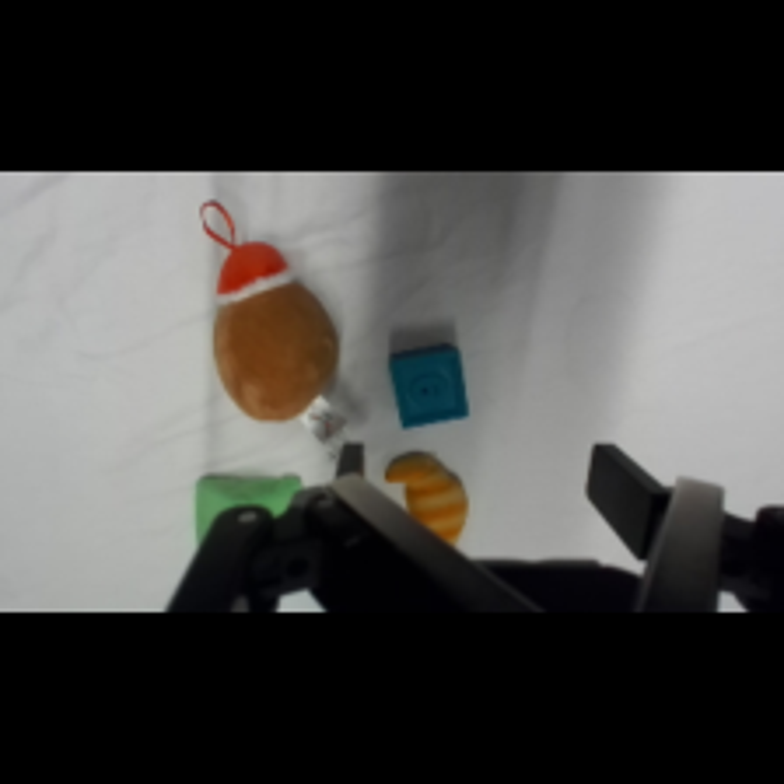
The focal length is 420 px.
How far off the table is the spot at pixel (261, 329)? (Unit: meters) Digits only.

0.082

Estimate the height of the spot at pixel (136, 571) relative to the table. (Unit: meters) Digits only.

0.000

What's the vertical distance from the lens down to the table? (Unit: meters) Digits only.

0.378

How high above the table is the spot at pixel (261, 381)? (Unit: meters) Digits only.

0.082

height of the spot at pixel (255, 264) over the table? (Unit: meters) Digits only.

0.048

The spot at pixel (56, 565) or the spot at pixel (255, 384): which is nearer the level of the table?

spot at pixel (56, 565)

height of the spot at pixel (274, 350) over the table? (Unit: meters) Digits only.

0.083

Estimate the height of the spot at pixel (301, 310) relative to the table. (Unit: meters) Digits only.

0.066

